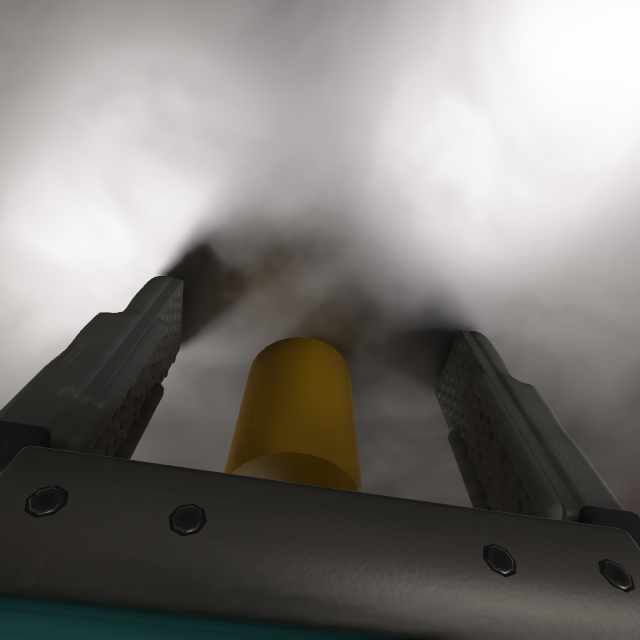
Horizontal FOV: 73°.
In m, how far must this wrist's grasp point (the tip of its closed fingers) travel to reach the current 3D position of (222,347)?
0.034

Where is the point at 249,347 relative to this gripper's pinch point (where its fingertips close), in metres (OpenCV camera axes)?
(-0.024, 0.003, 0.002)

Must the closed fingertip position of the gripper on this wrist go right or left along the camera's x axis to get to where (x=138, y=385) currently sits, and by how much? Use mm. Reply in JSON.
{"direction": "left", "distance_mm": 46}

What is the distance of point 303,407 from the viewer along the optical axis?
0.120m

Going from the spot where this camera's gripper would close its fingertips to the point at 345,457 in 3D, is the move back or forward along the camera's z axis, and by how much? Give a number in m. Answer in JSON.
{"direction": "back", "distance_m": 0.041}

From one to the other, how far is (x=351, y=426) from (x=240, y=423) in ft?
0.106

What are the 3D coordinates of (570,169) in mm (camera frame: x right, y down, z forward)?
(73, -44, 126)

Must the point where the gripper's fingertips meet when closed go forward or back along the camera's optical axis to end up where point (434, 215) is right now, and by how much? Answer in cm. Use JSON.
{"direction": "back", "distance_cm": 2.1}

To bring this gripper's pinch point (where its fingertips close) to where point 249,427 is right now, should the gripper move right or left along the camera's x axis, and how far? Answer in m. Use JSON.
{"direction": "left", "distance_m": 0.018}

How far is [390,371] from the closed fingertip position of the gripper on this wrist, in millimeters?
30

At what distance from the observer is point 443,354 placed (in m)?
0.156

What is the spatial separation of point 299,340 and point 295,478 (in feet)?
0.181

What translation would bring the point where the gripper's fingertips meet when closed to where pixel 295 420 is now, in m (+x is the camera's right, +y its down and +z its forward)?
(-0.006, 0.020, -0.039)

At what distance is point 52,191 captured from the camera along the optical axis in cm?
12.9

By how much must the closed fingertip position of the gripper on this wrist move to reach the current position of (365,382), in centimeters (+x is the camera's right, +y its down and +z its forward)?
(1.8, 1.7, 0.9)

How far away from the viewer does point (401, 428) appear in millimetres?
173

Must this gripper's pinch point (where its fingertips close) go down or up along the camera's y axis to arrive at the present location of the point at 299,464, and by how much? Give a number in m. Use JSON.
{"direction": "down", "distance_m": 0.028}

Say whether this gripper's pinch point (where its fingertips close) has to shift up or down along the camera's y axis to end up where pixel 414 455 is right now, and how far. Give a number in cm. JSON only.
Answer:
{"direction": "down", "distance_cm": 4.9}

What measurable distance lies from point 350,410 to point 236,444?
0.121 ft

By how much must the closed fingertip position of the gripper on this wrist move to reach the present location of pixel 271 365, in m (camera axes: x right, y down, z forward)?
(-0.015, 0.008, -0.013)
